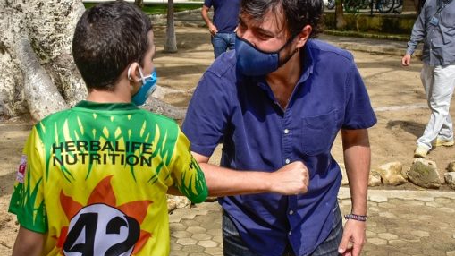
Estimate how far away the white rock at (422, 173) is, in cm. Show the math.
Edges: (406, 173), (439, 173)
True span ≈ 30.9 cm
Apparent span = 439 − 406 = 33 px
Focal length ≈ 710 px
Depth = focal length × true span / apparent span = 710 × 30.9 / 33 = 664.8 cm
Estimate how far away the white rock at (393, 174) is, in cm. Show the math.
Edges: (376, 172), (403, 172)
True span ≈ 25.1 cm
Apparent span = 403 − 376 = 27 px
Depth = focal length × true span / apparent span = 710 × 25.1 / 27 = 660.0 cm
